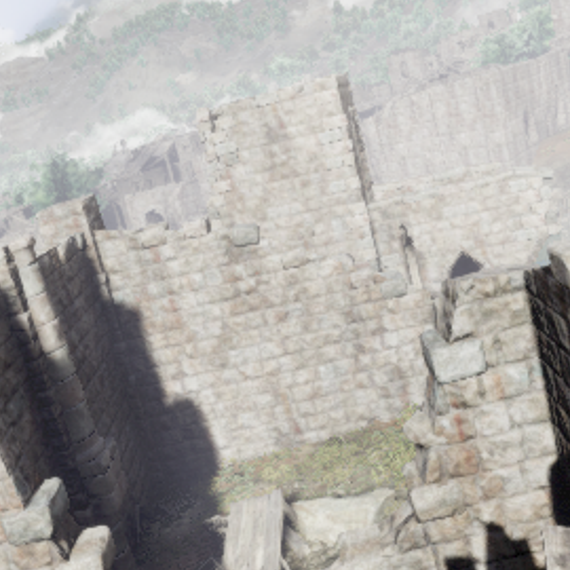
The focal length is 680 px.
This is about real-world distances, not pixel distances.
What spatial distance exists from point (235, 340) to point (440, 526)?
9898mm

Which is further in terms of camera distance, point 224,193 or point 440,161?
point 440,161

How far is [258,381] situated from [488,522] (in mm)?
10040

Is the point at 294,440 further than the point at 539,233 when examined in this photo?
No

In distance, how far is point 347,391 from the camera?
1925 cm

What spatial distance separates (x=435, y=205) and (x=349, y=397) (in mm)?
7801

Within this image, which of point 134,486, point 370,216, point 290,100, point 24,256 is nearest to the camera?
point 24,256

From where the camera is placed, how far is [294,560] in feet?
49.2

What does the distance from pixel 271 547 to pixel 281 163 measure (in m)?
12.3

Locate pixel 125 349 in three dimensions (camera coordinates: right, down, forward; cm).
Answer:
(-443, 172, 1869)

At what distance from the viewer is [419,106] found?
49087mm

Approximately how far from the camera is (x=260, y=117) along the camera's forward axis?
22.0m

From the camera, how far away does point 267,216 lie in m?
23.0

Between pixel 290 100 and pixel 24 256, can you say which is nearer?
pixel 24 256

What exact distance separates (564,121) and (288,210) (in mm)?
42645

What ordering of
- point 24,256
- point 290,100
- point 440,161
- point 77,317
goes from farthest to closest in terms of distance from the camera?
point 440,161 > point 290,100 > point 77,317 > point 24,256

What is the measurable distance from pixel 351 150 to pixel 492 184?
496cm

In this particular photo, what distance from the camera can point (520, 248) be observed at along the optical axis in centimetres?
2317

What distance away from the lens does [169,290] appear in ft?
60.8

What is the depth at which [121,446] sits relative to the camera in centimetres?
1770

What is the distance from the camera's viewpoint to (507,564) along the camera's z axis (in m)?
9.99

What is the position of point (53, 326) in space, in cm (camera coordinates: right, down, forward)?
(-478, 81, 1387)

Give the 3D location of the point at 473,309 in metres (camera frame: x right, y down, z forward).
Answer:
(2.47, 0.29, 9.00)
